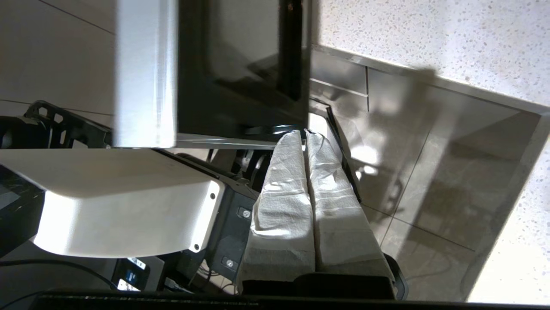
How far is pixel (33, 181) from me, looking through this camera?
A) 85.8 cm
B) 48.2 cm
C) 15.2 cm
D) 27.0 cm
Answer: D) 27.0 cm
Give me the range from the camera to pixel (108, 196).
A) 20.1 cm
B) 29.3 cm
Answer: B) 29.3 cm
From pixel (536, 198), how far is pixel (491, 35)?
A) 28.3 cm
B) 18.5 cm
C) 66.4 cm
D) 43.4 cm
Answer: B) 18.5 cm
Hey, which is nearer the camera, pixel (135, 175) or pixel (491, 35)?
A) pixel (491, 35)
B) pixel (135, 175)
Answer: A) pixel (491, 35)
